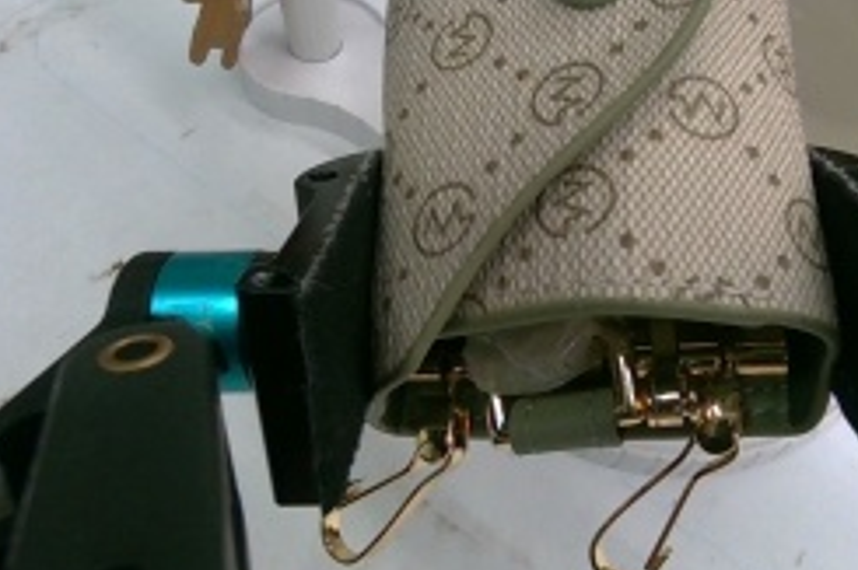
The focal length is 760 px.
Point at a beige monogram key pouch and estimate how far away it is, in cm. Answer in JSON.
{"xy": [597, 187], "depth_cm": 8.7}
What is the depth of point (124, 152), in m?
0.27
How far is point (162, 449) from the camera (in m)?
0.06
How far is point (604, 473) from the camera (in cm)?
22.4
